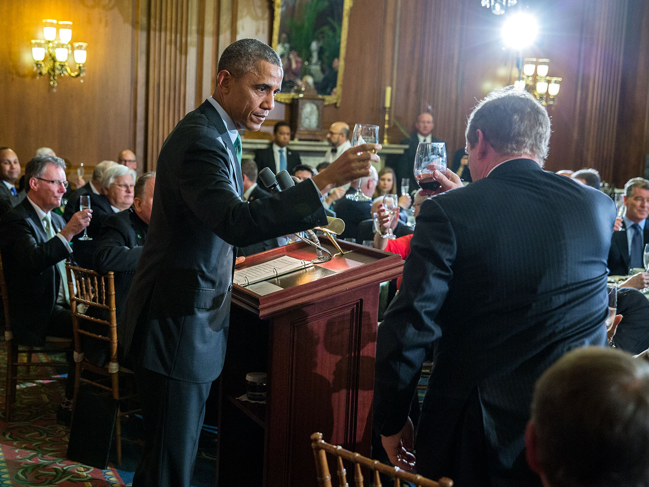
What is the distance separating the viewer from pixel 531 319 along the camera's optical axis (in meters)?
1.65

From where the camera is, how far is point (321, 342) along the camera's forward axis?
2387 millimetres

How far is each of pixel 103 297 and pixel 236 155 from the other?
1642 mm

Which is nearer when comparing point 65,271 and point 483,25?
point 65,271

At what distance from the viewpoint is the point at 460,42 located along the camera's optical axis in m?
10.6

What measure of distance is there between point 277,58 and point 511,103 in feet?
2.43

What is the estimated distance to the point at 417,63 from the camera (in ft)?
33.8

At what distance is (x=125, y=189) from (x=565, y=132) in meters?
8.32

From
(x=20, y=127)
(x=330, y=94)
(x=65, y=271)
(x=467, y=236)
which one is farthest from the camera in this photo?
(x=330, y=94)

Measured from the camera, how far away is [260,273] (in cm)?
249

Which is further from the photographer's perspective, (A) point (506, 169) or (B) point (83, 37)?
(B) point (83, 37)

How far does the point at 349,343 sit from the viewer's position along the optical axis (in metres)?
2.44

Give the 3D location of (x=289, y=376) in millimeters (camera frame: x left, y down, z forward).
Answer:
(118, 448, 2335)

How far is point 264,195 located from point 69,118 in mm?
3562

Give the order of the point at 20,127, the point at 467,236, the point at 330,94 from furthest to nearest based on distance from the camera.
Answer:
1. the point at 330,94
2. the point at 20,127
3. the point at 467,236

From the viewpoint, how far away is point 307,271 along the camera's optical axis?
2.43 meters

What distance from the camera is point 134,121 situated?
867cm

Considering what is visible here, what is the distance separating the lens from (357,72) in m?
10.0

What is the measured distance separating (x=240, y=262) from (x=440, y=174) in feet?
3.07

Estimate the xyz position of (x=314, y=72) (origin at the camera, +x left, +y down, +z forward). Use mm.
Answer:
(135, -2414, 9765)

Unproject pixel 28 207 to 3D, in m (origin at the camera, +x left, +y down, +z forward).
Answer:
(1.78, -0.22, 4.16)

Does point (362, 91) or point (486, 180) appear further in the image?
point (362, 91)

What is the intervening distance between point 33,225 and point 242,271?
2063mm
